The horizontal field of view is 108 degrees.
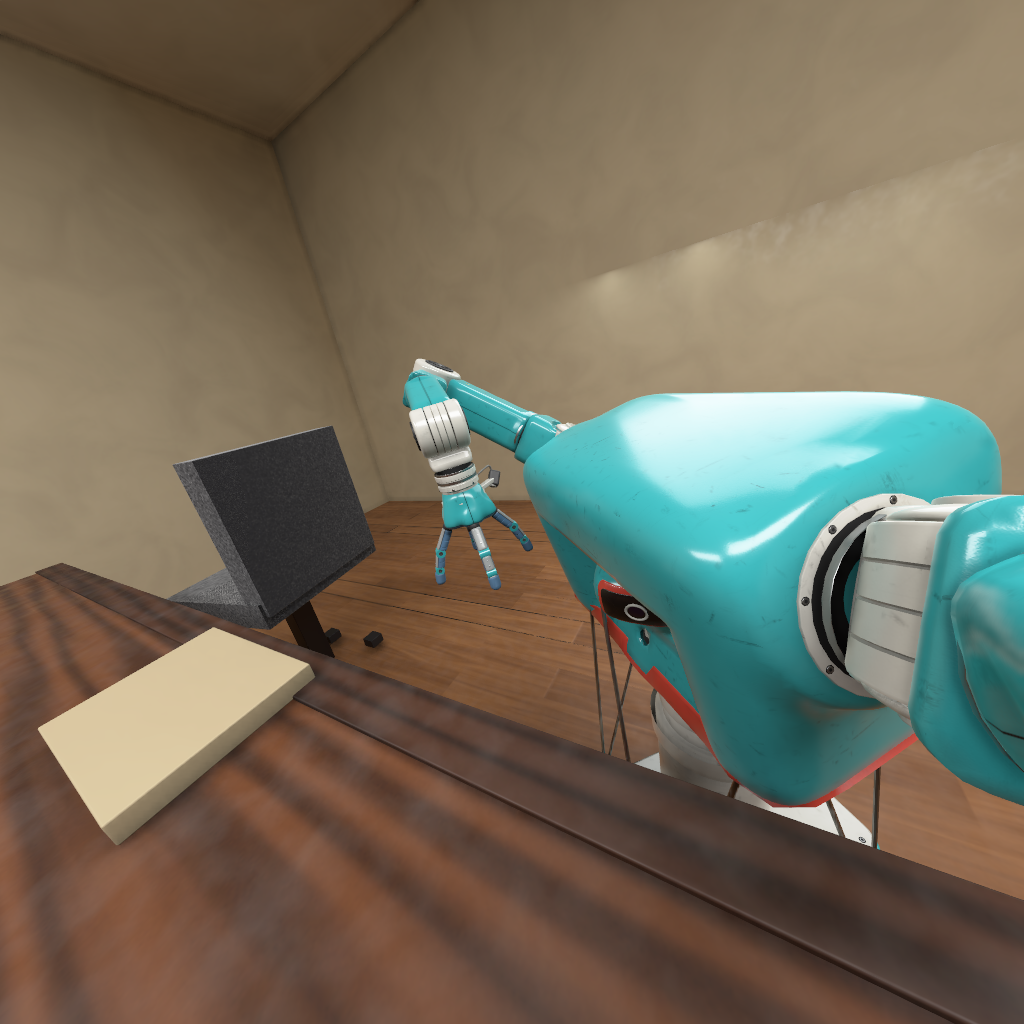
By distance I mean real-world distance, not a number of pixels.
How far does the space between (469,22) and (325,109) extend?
129.7 centimetres

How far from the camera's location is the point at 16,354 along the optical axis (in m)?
1.999

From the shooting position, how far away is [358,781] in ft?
1.018

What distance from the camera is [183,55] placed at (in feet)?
7.362

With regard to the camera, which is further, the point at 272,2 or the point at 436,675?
the point at 272,2

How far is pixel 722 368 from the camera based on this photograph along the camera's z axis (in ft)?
7.242

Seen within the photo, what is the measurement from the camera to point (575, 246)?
7.620 ft

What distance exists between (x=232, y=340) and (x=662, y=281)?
10.192ft

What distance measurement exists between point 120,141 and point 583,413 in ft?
11.155

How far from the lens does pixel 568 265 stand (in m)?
2.383

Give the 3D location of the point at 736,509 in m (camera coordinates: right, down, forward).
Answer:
(0.142, -0.002, 0.234)

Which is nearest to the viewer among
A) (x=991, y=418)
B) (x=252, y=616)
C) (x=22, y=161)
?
(x=252, y=616)

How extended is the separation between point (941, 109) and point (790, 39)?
69.0cm

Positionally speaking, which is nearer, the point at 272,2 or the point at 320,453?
the point at 320,453

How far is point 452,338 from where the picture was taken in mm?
2986

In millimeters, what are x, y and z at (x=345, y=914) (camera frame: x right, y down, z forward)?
(-103, 250, 230)

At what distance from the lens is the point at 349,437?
3.728m

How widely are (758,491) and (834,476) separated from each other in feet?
0.128

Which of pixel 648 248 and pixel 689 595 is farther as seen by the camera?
pixel 648 248

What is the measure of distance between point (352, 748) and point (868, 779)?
3.953ft

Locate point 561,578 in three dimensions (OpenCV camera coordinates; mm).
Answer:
(262, 353, 1969)

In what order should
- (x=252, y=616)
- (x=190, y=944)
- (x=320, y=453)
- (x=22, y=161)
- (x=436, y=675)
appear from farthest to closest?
(x=22, y=161)
(x=436, y=675)
(x=320, y=453)
(x=252, y=616)
(x=190, y=944)

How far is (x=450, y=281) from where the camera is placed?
280.5cm
